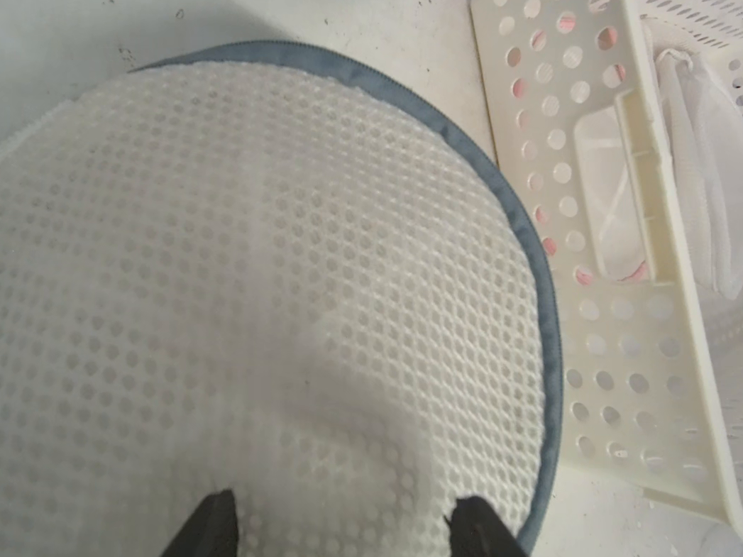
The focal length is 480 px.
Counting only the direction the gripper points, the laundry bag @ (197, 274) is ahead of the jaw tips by 0.027 m.
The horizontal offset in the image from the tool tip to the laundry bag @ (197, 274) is 0.033 m to the left.
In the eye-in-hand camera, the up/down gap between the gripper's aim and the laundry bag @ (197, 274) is 0.038 m up.
